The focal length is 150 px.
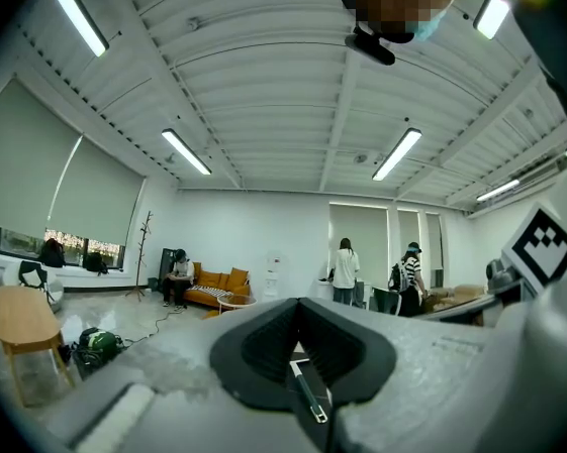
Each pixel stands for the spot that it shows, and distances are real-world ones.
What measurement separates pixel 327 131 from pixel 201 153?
6.928 ft

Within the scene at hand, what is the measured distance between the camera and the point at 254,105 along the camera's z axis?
1.41m

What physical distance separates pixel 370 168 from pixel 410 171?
0.79 metres

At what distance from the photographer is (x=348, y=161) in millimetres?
2242

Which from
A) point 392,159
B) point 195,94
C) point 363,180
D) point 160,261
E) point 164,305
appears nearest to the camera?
point 195,94

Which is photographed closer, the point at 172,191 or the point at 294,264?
the point at 294,264

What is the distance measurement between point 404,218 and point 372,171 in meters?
1.60

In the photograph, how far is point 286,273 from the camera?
293.9cm

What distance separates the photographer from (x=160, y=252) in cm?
303.0

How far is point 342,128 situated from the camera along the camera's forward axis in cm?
144.5

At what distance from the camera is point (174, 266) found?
8.350 ft

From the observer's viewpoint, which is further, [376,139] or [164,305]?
[164,305]

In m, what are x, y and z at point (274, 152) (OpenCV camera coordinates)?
(-0.152, -1.174, 2.259)

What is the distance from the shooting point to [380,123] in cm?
139.1

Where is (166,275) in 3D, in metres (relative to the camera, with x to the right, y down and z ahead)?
(-2.085, 0.897, 2.296)

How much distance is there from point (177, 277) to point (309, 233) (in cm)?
262.1

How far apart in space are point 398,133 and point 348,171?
1105 mm

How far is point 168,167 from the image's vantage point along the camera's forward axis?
2839 mm

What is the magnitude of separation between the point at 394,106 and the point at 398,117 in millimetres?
180

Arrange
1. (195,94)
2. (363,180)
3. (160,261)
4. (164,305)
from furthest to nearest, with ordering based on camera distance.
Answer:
(160,261)
(363,180)
(164,305)
(195,94)

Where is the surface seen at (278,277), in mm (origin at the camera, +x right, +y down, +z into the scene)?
(-96, 948, 2726)

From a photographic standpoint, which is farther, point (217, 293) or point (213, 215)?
point (213, 215)

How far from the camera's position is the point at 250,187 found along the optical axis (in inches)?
124.83
